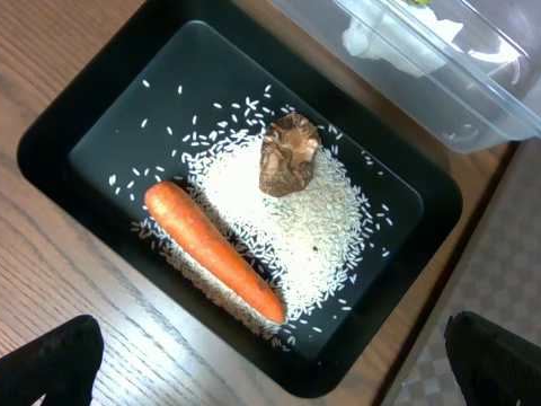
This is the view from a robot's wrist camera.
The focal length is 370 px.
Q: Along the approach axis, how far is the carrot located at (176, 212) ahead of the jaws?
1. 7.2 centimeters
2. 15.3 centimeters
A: 2. 15.3 centimeters
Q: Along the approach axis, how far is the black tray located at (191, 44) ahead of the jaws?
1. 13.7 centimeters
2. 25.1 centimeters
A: 2. 25.1 centimeters
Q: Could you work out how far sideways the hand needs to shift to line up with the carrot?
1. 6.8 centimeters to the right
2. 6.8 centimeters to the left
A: 2. 6.8 centimeters to the left
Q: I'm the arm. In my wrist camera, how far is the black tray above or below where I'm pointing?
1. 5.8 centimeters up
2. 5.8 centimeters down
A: 1. 5.8 centimeters up
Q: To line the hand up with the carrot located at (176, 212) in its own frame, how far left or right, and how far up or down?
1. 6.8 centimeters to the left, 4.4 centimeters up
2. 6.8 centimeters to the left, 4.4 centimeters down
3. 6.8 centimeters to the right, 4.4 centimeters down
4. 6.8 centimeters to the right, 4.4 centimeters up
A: 2. 6.8 centimeters to the left, 4.4 centimeters down
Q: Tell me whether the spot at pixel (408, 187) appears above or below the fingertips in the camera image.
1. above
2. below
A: 1. above
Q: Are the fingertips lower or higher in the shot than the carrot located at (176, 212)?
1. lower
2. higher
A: 1. lower
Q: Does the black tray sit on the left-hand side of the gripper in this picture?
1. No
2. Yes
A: 2. Yes
